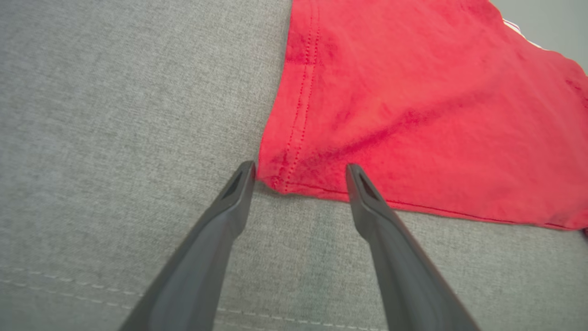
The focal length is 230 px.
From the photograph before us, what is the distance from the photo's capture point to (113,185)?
0.09 meters

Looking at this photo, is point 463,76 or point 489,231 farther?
point 463,76

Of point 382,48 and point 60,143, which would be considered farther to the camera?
point 382,48

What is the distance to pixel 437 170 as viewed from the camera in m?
0.14

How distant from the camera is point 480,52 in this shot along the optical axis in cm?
21.2

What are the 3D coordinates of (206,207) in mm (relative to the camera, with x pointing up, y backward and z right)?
(-22, -99, -39)

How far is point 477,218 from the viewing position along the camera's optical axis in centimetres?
13.4

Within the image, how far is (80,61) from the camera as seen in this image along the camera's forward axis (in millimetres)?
103

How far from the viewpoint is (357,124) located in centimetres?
12.5

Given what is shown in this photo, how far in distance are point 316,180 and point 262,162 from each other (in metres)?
0.03

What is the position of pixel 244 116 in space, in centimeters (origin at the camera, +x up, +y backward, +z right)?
(2.1, -11.6, -2.6)

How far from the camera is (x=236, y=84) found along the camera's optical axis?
0.12 m

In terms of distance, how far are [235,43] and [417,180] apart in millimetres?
133

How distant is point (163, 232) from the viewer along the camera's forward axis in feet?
0.30

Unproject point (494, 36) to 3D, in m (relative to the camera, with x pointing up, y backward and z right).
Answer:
(0.138, -0.242, 0.226)

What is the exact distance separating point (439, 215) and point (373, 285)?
5.8 cm

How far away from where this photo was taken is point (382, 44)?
0.550 feet

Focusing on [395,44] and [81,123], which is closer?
[81,123]

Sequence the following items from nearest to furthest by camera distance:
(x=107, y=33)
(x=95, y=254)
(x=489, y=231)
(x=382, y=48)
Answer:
1. (x=95, y=254)
2. (x=107, y=33)
3. (x=489, y=231)
4. (x=382, y=48)

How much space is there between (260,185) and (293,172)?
1.7cm

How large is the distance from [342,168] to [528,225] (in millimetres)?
144

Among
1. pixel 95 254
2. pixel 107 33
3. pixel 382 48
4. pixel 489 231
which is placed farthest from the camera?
pixel 382 48

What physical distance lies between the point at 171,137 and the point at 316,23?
0.10 metres
